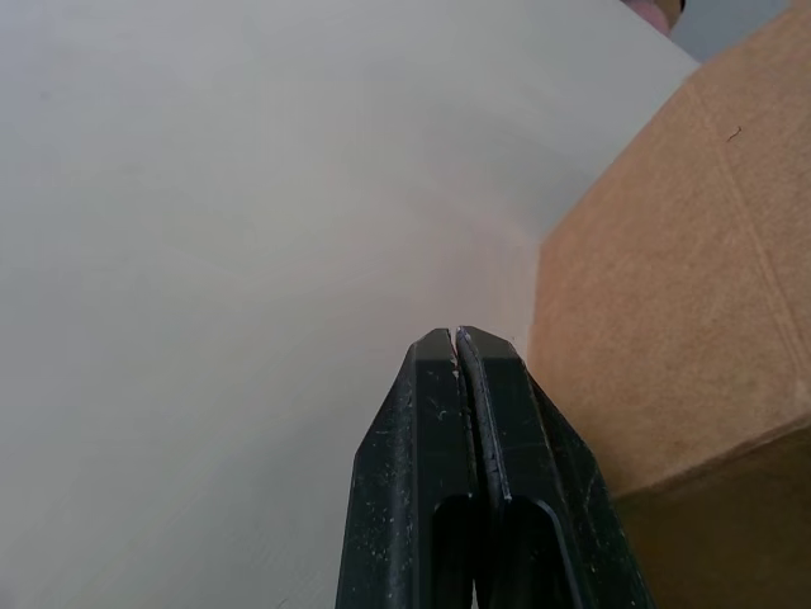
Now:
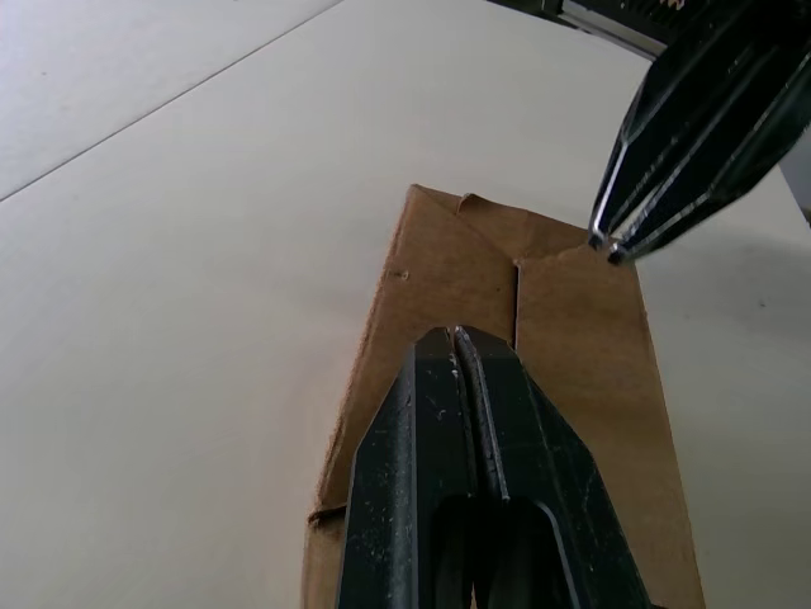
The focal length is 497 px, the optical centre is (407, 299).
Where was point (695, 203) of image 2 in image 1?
moved
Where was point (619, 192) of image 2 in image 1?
moved
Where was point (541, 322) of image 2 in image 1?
moved
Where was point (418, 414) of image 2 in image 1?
on the gripper
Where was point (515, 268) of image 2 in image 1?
moved
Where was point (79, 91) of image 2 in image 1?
out of view
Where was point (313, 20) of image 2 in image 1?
out of view
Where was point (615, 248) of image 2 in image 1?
moved
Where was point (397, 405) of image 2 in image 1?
on the gripper
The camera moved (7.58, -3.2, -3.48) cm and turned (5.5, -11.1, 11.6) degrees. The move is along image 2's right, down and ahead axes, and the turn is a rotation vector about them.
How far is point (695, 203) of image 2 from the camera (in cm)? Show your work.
Same point in image 1: it moved, so can't triangulate
Depth: about 9.0 cm
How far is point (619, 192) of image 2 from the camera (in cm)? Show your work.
Same point in image 1: it moved, so can't triangulate
Depth: about 9.4 cm
